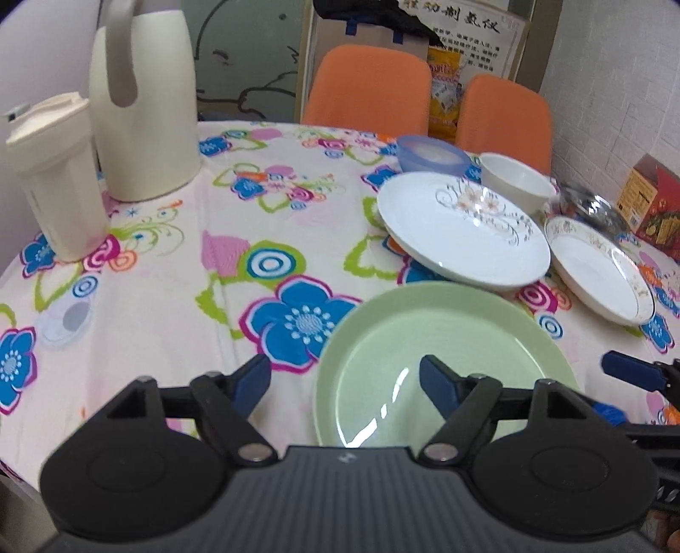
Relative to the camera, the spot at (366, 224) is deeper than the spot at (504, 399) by 21.1 cm.
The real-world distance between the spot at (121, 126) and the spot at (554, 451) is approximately 36.8 cm.
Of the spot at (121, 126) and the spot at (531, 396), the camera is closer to the spot at (531, 396).
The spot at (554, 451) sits 5.1 cm from the camera.
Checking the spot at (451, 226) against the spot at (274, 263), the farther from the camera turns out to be the spot at (451, 226).
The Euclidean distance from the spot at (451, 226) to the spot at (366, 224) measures 9.1 cm.
